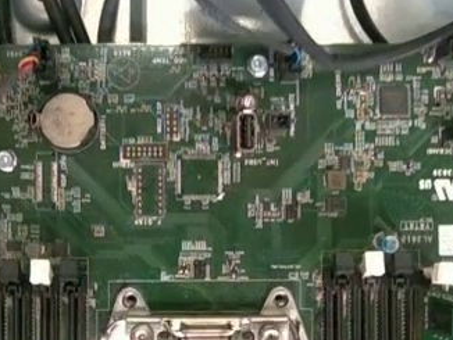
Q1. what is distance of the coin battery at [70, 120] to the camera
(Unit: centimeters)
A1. 20.1 centimeters

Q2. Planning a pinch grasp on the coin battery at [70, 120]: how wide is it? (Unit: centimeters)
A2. 2.0 centimeters

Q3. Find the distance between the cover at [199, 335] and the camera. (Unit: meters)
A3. 0.198 meters

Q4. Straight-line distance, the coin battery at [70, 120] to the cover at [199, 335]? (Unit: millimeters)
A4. 91 millimeters

